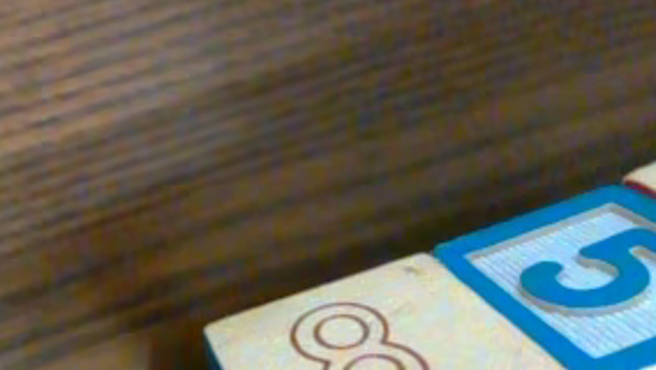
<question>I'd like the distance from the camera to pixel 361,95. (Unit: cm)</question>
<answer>9.5 centimetres.</answer>
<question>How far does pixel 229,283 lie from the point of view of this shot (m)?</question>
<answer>0.095 metres.</answer>
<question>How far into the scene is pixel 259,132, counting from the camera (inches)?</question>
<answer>3.6 inches.</answer>
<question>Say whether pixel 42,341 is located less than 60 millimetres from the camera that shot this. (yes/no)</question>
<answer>No.</answer>
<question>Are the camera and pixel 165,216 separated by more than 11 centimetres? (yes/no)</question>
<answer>No.</answer>
